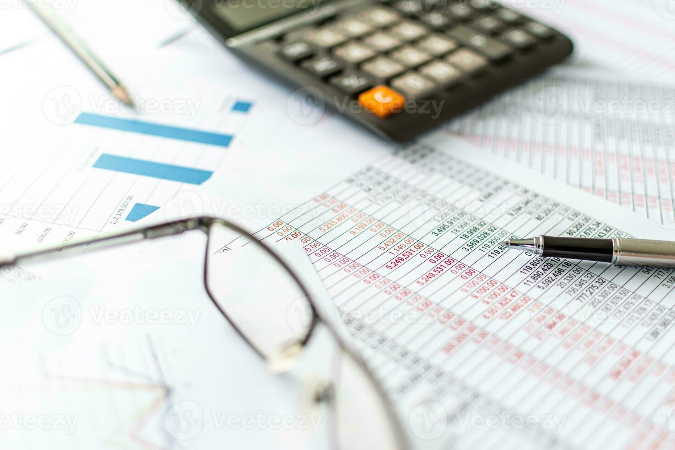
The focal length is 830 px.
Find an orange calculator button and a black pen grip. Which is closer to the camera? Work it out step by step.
Orange calculator button: at (382, 101), depth: about 35.7 cm
Black pen grip: at (578, 248), depth: about 30.3 cm
Depths: 30.3 < 35.7
Answer: black pen grip
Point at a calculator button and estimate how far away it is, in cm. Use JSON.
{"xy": [480, 42], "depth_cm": 39.4}
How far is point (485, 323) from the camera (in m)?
0.288
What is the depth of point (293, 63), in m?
0.379
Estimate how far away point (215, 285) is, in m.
0.299
